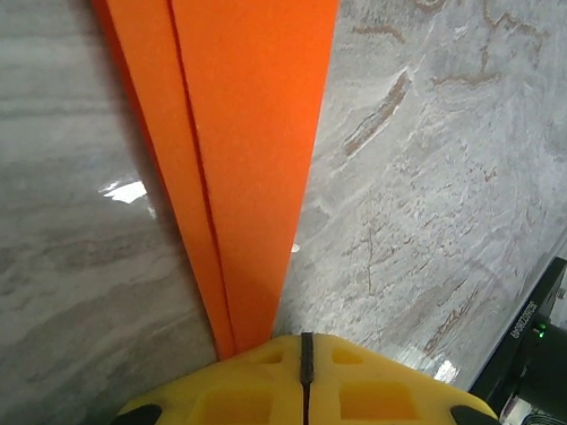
Ranking the spot at 199,22 and the spot at 344,168 by depth, the farther comes out as the spot at 344,168.
In the real scene, the spot at 329,72 and the spot at 346,132 are separated by 0.014 meters, point to point.
The distance between the lens and the spot at 200,218 is 0.064 meters.
The spot at 264,236 lies at roughly 0.075 meters from the camera.
